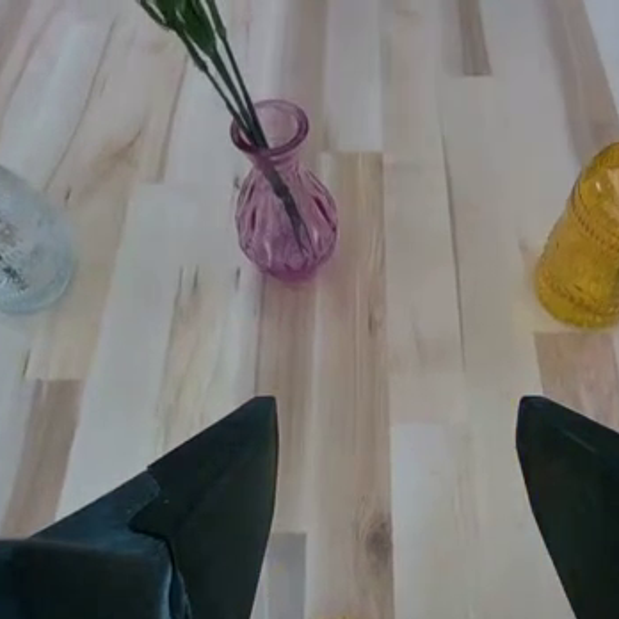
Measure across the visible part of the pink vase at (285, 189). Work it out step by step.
Physical span: about 4.8 cm
Edge pixels: (239, 193), (324, 187)
Apparent span = sqrt((324 - 239)^2 + (193 - 187)^2) = 85 px
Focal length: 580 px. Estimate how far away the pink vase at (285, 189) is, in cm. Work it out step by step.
Depth = focal length * physical span / apparent span = 580 * 4.8 / 85 = 32.8 cm
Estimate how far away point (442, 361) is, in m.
0.342
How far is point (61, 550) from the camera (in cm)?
4.0
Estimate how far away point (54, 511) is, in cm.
30.4
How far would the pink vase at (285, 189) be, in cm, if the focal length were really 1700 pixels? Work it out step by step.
Depth = focal length * physical span / apparent span = 1700 * 4.8 / 85 = 96.0 cm
